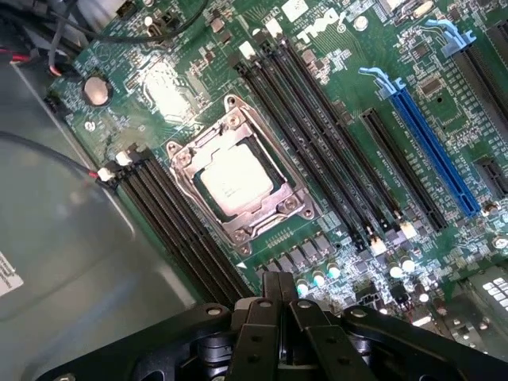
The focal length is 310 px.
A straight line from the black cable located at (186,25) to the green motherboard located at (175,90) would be 4 centimeters long.
